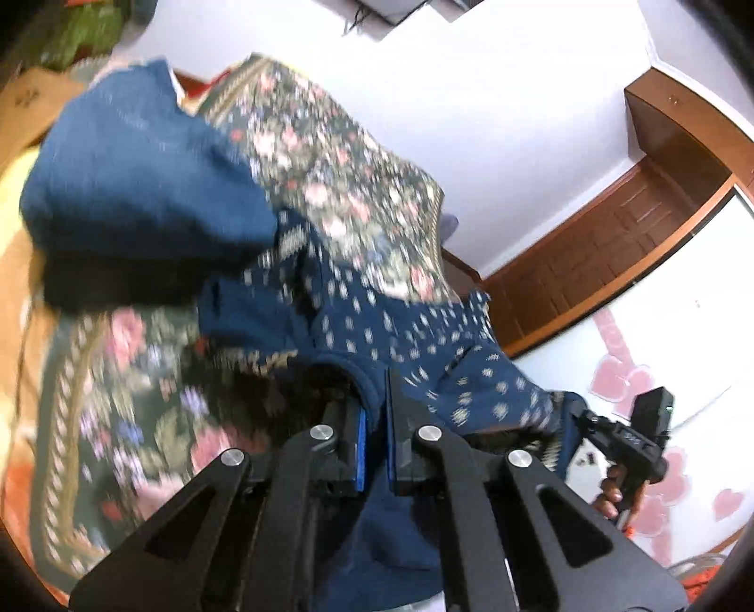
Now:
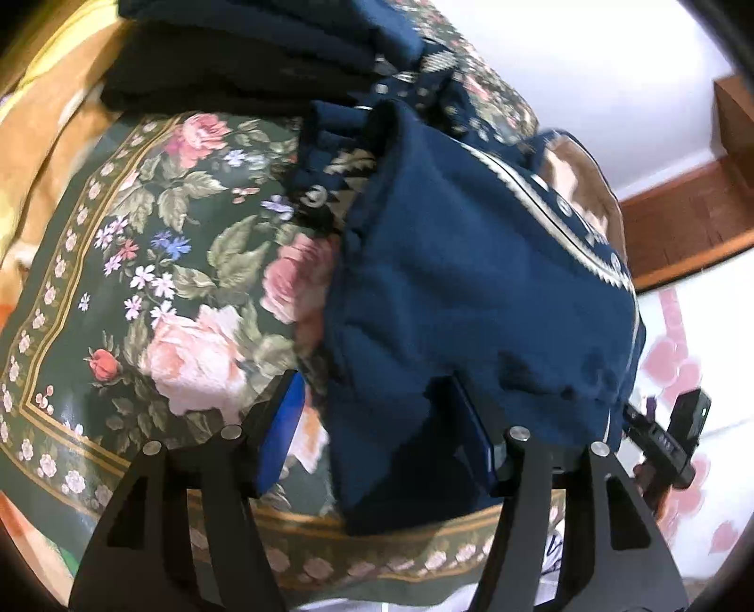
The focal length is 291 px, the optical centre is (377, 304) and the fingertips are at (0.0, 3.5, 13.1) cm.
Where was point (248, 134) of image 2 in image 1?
[159, 327]
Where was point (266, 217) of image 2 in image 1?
[184, 407]
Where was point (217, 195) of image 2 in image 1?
[150, 392]
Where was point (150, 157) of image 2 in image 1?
[96, 359]
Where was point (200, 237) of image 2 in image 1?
[147, 427]
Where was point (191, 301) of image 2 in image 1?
[152, 471]
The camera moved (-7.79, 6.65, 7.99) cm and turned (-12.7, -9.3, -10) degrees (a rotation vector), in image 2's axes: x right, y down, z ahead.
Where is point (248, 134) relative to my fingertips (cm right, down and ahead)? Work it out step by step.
Match in image 1: (159, 327)
Lens distortion: too large to triangulate
Depth ≈ 18.0 cm
Right of the camera ≈ -10.0 cm
Down from the camera ≈ -13.1 cm
Offset = (right, down, depth) − fingertips = (-10.0, -13.1, 18.0) − (0.0, 3.5, 13.1) = (-10.0, -16.6, 4.9) cm
Would closing now pinch that exact spot? no
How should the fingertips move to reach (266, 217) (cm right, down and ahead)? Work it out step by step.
Match in image 1: (184, 407)
Lens distortion: too large to triangulate
Depth ≈ 15.1 cm
Right of the camera ≈ -6.3 cm
Down from the camera ≈ -4.9 cm
Offset = (right, down, depth) − fingertips = (-6.3, -4.9, 15.1) − (0.0, 3.5, 13.1) = (-6.3, -8.4, 2.0) cm
Would closing now pinch that exact spot? no
